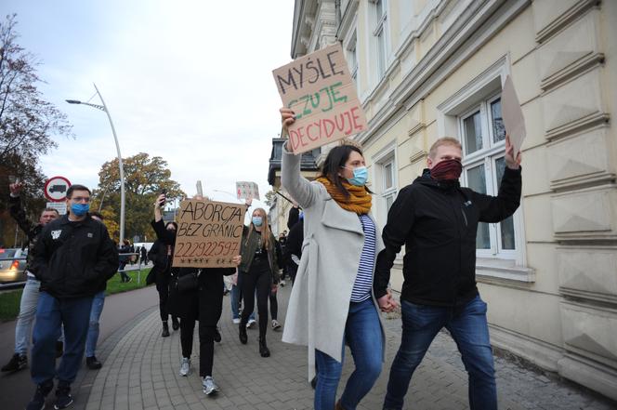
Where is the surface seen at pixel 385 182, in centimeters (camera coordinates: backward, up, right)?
(-955, 60, 208)

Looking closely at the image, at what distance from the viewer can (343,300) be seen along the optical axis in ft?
7.09

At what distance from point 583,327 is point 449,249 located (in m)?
1.85

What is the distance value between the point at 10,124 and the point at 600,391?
26.1 meters

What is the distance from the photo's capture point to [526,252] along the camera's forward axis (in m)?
3.97

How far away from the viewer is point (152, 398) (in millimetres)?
3406

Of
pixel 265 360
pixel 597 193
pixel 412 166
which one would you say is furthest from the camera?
pixel 412 166

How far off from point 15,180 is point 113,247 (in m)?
1.58

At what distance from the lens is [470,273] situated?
241 cm

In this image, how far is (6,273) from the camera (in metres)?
13.4

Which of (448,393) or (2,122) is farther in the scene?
(2,122)

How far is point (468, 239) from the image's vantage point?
7.90 feet

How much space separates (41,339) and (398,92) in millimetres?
6951

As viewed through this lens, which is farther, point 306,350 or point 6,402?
point 306,350

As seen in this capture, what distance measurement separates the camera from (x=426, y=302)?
2.37 m

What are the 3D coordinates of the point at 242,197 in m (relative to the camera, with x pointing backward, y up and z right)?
(-8.33, 0.18, -1.55)

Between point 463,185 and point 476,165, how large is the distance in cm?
35

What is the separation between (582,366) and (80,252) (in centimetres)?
472

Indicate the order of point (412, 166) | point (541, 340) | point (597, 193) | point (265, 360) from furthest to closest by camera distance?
point (412, 166)
point (265, 360)
point (541, 340)
point (597, 193)

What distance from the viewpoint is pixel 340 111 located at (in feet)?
7.72

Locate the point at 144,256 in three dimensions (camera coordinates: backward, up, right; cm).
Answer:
(-2788, -404, -1295)

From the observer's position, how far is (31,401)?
3287 mm

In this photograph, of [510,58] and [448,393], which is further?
[510,58]
